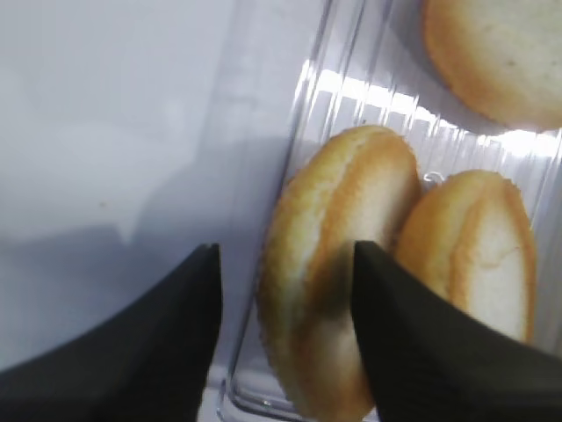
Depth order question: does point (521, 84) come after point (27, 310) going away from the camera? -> no
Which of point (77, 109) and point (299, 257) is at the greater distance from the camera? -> Checking point (77, 109) against point (299, 257), the farther from the camera turns out to be point (77, 109).
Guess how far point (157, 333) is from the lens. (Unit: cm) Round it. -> In this image, the depth of point (157, 333) is roughly 7 centimetres.
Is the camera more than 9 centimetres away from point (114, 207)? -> yes
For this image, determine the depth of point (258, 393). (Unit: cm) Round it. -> The depth of point (258, 393) is 19 centimetres.
